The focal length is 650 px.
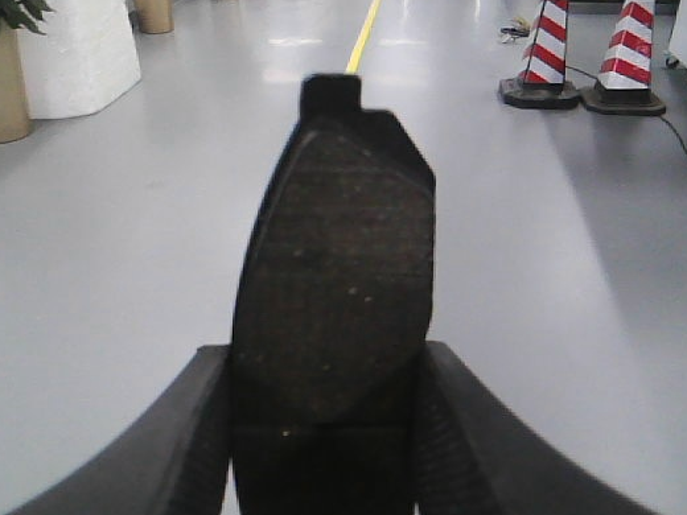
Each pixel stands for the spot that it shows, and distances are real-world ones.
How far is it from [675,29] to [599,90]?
767 mm

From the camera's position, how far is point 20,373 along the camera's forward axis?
64.00 inches

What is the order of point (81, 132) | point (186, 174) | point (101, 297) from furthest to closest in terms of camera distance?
point (81, 132) > point (186, 174) > point (101, 297)

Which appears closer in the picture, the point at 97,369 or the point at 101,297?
the point at 97,369

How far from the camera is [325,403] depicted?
119 mm

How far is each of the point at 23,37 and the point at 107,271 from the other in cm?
151.1

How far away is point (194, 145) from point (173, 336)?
129.9 centimetres

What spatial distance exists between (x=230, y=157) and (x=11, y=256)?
3.170 feet

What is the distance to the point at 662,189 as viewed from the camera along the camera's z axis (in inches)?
98.46

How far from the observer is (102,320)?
179.7 cm

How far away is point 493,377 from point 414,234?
1591 millimetres

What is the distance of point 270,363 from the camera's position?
0.388 feet

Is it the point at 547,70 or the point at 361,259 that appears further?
the point at 547,70

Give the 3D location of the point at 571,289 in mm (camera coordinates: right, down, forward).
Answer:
(669, 94, 1956)

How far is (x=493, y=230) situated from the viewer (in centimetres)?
224.2

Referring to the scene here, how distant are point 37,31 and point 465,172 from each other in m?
1.89

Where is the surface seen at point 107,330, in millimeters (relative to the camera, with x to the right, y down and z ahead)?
(-637, 198, 1759)

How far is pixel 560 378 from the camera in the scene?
1643 mm

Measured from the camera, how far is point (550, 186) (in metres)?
2.52

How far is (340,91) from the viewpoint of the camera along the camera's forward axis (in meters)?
0.12

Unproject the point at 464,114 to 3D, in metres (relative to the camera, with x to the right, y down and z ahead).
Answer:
(0.589, -0.702, 3.179)

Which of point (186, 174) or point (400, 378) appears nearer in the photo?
point (400, 378)

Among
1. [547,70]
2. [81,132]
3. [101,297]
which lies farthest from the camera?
[547,70]
